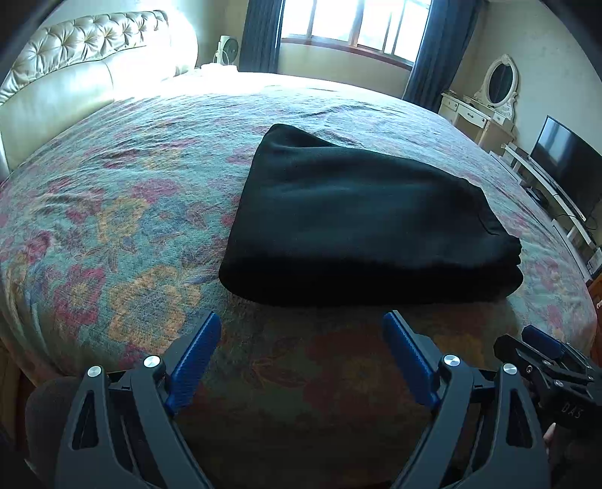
Along the viewing direction, how far away is the floral bedspread located at (113, 225)? Give it in mm. Roughly is fine.
Answer: 186 mm
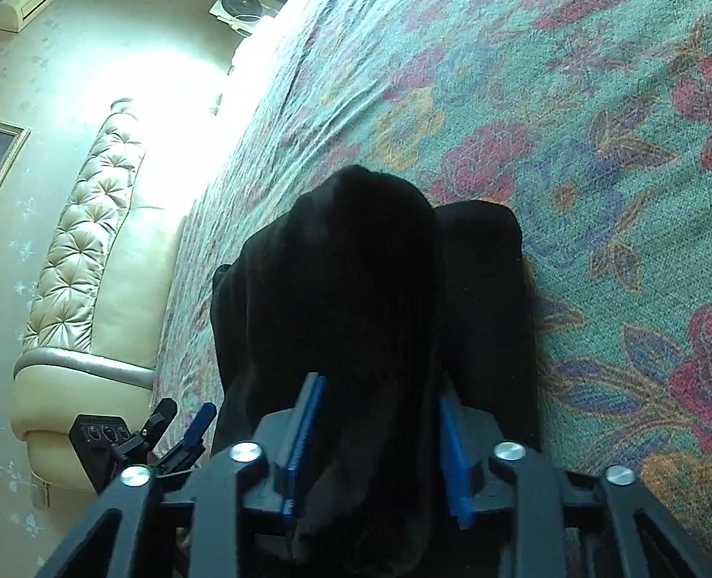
Along the viewing direction, how far away is the tufted headboard located at (87, 234)? Give it in mm. Roughly is fine.
Answer: 1240 mm
